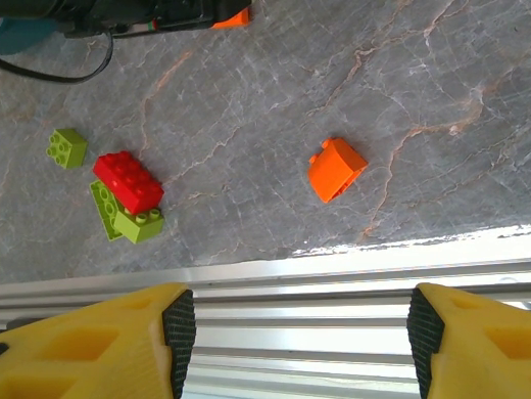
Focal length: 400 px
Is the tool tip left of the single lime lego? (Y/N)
N.
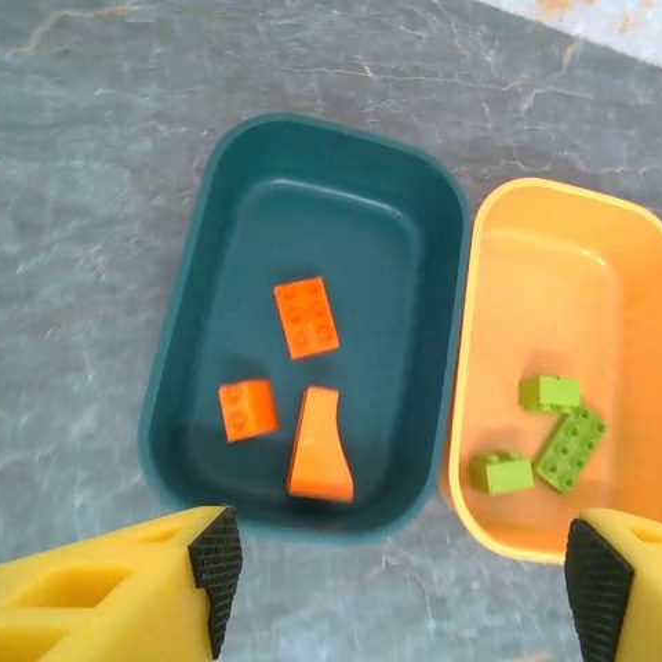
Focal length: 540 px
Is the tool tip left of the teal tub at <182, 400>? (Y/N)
N.
